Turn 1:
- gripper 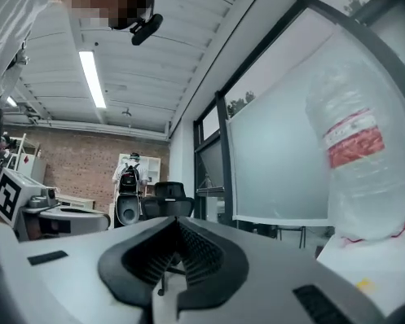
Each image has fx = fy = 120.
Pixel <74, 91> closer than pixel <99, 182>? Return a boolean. True
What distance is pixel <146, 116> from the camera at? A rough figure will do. About 2.8 m.
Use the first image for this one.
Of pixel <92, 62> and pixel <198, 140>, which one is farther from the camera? Pixel <198, 140>.
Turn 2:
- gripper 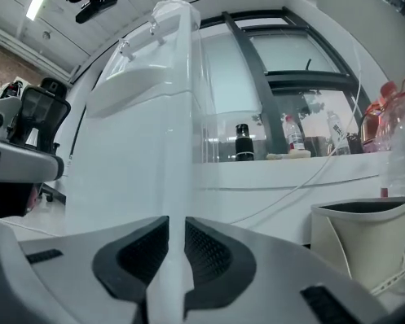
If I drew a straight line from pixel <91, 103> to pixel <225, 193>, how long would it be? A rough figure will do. About 0.4 m.
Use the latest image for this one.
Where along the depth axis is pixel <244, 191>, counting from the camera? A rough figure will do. About 0.4 m.
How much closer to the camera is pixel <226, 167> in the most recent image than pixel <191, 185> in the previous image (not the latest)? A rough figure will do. 1.9 m.
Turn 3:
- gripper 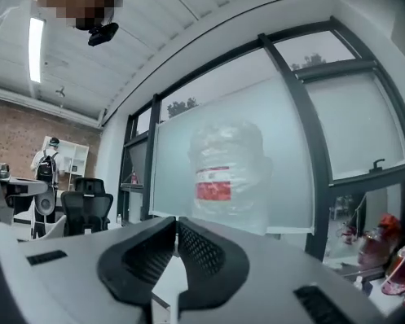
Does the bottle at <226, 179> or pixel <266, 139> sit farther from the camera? Pixel <266, 139>.
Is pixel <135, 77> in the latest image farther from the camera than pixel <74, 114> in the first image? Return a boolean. False
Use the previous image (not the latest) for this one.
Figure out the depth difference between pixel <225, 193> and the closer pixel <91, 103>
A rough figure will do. About 0.3 m.
